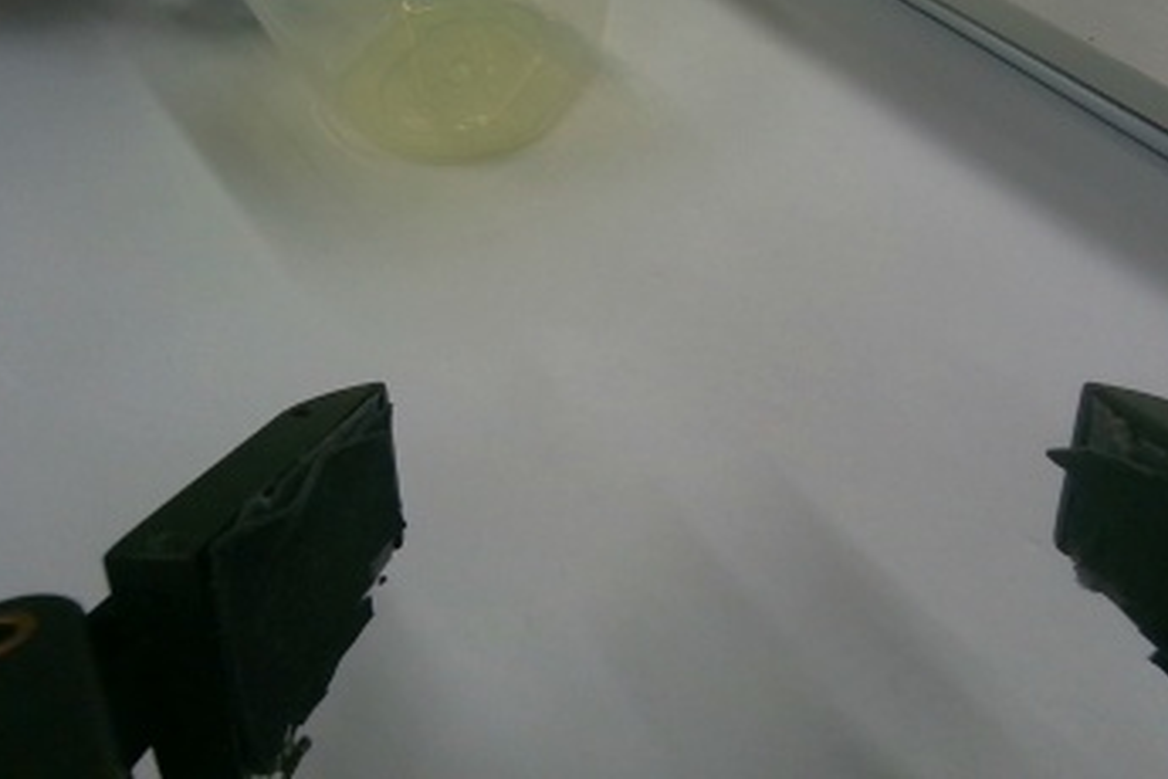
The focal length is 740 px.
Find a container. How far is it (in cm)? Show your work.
Location: (441, 55)
Edge pixels: (289, 64), (597, 64)
Size in pixels = 597 - 289 = 308 px
Real size ~ 9.2 cm
Distance from the camera = focal length * real size / size in pixels = 740 * 9.2 / 308 = 22.1 cm
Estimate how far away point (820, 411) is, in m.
0.153
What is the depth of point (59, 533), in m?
0.142
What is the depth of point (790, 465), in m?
0.146
